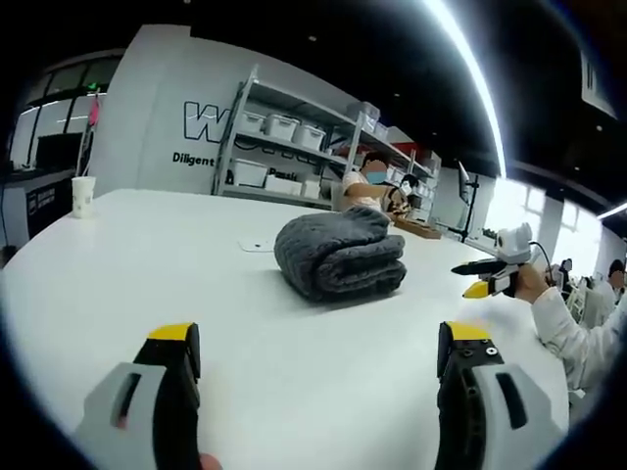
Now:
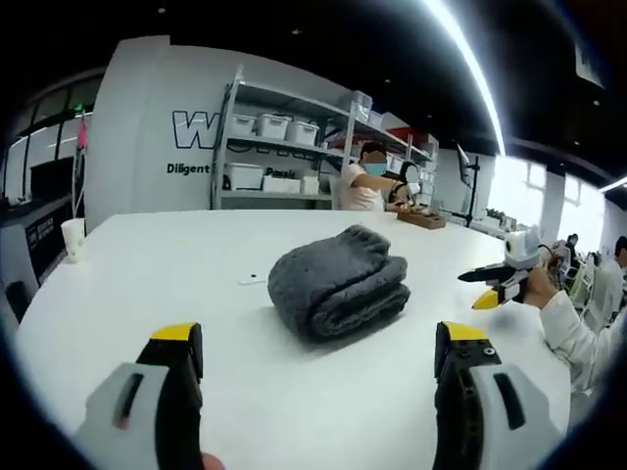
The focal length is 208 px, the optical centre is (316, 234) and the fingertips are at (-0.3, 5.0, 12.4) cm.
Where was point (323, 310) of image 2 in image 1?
[329, 262]
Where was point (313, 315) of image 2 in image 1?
[318, 266]
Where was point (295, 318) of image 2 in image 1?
[300, 268]
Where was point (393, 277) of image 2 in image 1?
[391, 249]
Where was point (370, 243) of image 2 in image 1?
[371, 217]
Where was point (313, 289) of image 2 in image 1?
[320, 243]
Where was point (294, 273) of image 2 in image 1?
[302, 232]
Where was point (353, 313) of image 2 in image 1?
[354, 274]
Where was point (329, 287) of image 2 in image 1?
[335, 242]
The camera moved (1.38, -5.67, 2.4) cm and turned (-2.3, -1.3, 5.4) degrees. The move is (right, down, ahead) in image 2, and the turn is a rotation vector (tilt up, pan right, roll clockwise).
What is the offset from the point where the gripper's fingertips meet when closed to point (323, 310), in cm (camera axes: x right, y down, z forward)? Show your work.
Match in image 1: (329, 262)
Lens distortion: too large to triangulate
Depth by eye ≈ 19.9 cm
Right of the camera ≈ 0.7 cm
Down from the camera ≈ 7.7 cm
From the fingertips = (right, down, depth) - fingertips = (0.7, 7.7, 19.9) - (-0.3, 5.0, 12.4) = (1.0, 2.7, 7.5) cm
Is that point where the fingertips would close? no
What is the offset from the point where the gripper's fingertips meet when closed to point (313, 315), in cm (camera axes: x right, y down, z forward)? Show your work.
Match in image 1: (318, 266)
Lens distortion: too large to triangulate
Depth by eye ≈ 20.0 cm
Right of the camera ≈ -0.4 cm
Down from the camera ≈ 8.3 cm
From the fingertips = (right, down, depth) - fingertips = (-0.4, 8.3, 20.0) - (-0.3, 5.0, 12.4) = (-0.1, 3.3, 7.6) cm
Is that point where the fingertips would close? no
